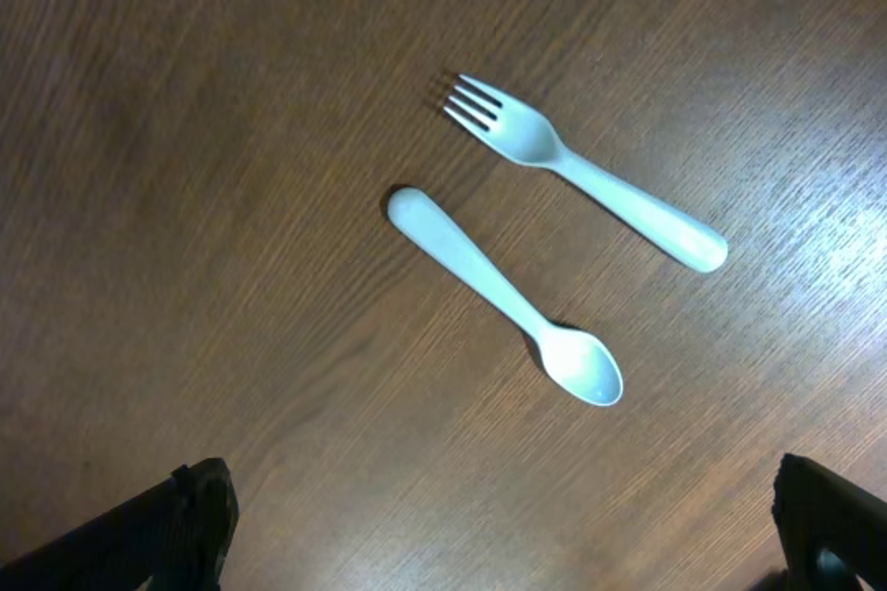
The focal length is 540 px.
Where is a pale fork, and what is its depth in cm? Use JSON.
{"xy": [505, 122], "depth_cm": 25.0}
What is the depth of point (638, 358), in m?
0.300
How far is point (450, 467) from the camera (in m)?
0.323
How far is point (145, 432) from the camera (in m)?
0.311
